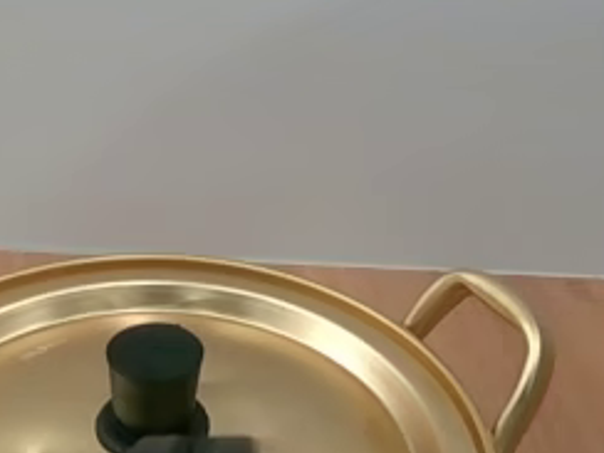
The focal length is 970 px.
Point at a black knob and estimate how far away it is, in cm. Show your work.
Pixel: (154, 357)
Edges: (109, 390), (196, 384)
Size in pixels = √((196 - 109)² + (390 - 384)²) = 87 px
Actual size ≈ 2.0 cm
Depth = focal length · actual size / size in pixels = 970 · 2.0 / 87 = 22.3 cm
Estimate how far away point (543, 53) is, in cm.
41.3
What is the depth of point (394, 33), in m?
0.402
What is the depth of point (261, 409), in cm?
25.4
